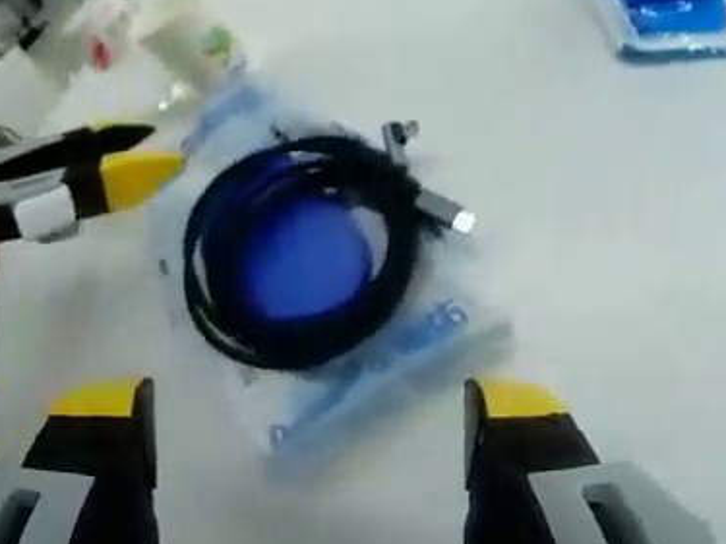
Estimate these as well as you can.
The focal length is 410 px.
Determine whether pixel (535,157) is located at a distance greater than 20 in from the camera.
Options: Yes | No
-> No
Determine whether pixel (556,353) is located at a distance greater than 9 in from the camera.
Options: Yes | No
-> No
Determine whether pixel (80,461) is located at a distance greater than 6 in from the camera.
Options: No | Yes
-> No
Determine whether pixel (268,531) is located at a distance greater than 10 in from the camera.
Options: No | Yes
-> No
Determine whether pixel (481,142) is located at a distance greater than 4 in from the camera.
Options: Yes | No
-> Yes
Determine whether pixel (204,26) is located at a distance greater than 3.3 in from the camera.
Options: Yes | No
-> Yes
